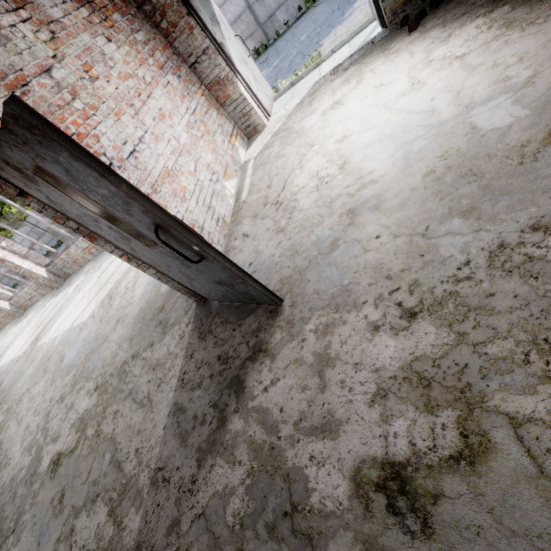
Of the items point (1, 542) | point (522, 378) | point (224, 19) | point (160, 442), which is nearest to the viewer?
point (522, 378)

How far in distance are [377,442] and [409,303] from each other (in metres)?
0.88

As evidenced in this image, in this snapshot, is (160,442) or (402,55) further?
(402,55)

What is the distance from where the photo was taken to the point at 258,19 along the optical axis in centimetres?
1520

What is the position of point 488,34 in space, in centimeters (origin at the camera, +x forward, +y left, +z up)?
(278, -215, 243)

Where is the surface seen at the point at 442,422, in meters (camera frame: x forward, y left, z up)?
(1.44, -0.87, -0.77)

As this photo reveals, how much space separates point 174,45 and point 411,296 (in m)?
5.36

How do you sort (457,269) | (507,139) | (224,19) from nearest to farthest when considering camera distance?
(457,269) < (507,139) < (224,19)

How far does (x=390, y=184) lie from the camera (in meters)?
2.55

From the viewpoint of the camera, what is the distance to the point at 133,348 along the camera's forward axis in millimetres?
4055

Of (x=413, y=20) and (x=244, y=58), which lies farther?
(x=244, y=58)

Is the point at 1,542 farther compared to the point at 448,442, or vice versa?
the point at 1,542

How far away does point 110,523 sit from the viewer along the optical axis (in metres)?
2.53

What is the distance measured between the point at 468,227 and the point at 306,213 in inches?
64.3

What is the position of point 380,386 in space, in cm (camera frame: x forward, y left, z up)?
(171, -66, -69)

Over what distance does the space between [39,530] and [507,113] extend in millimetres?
6270

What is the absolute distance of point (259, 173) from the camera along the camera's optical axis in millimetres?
4496

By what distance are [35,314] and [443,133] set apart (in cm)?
1378

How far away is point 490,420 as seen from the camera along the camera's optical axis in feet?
4.37

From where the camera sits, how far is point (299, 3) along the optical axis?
47.9 feet

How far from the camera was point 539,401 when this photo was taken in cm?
126

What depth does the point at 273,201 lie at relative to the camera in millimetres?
3748

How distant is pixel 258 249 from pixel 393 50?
11.2ft
